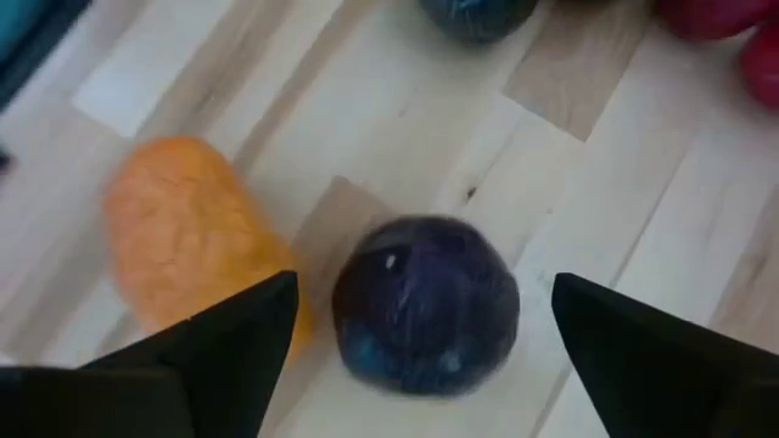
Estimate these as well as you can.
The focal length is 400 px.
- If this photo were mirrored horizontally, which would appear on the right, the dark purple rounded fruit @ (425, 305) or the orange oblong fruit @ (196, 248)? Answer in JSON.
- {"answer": "the orange oblong fruit"}
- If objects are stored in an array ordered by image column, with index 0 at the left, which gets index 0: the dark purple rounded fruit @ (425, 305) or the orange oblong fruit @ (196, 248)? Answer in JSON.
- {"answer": "the orange oblong fruit"}
